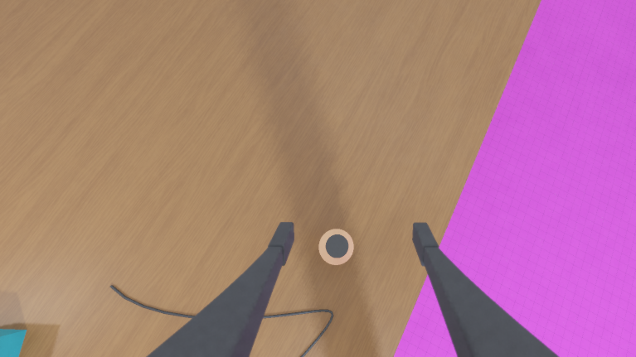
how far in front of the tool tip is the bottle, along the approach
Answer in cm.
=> About 20.8 cm.
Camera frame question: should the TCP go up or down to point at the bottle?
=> Down.
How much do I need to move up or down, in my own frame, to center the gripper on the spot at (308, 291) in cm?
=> Down by 25.9 cm.
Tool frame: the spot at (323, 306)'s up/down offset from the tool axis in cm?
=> Down by 28.1 cm.
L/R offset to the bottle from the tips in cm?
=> Left by 2.2 cm.
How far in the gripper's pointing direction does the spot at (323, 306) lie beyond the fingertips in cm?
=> About 28.6 cm.
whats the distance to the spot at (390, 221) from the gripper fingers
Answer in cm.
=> About 40.6 cm.
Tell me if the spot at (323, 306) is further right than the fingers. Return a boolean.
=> False
